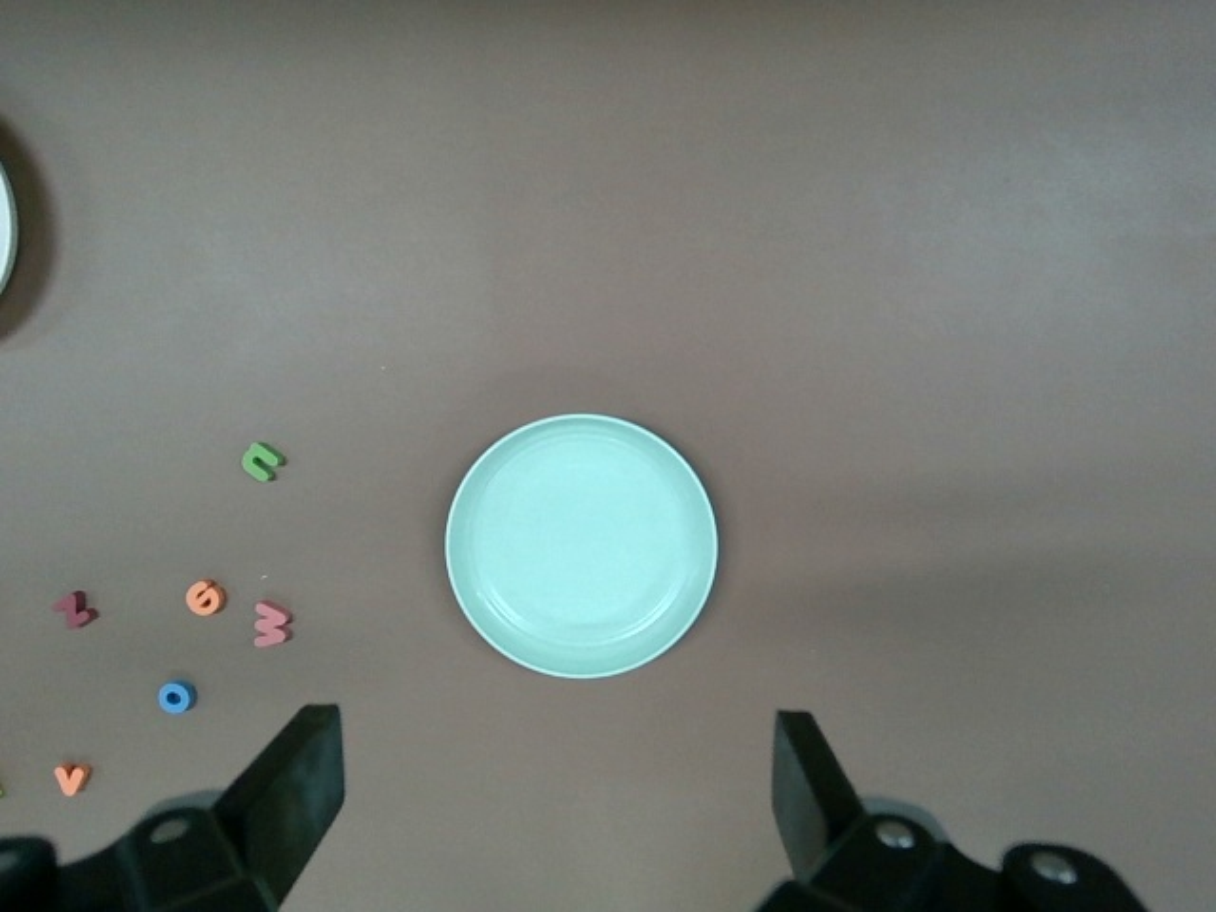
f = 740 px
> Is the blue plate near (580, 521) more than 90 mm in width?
yes
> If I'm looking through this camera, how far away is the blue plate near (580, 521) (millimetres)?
roughly 556 mm
